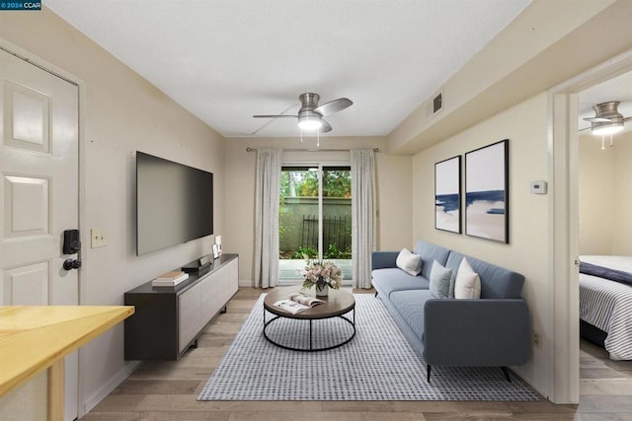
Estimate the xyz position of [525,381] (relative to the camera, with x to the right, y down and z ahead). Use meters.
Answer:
(1.64, 1.34, 2.23)

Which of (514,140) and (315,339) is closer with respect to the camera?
(514,140)

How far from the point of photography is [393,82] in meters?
2.67

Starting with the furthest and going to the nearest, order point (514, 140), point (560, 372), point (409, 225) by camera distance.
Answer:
point (409, 225)
point (514, 140)
point (560, 372)

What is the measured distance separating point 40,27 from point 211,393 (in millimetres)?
2581

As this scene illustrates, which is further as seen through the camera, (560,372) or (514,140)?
(514,140)

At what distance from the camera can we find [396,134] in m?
4.23

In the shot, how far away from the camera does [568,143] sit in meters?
1.96

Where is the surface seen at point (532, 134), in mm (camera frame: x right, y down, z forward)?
(1672, -587, 2199)

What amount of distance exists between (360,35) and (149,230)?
2302 mm

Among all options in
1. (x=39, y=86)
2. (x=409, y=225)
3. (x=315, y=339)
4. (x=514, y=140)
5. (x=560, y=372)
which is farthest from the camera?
(x=409, y=225)

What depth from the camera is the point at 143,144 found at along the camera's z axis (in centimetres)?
258

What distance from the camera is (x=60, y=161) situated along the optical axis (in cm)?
177

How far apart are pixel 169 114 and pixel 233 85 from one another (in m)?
0.84

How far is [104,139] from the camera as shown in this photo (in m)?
2.12

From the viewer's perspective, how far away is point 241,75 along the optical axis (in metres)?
2.52

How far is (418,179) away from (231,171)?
308 cm

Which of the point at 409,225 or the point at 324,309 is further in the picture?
the point at 409,225

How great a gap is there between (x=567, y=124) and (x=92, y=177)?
3331 mm

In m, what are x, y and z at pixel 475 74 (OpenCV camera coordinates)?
(1.23, -1.05, 2.20)

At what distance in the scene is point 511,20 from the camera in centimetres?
176

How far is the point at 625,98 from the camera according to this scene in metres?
2.89

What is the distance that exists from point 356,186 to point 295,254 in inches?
61.5
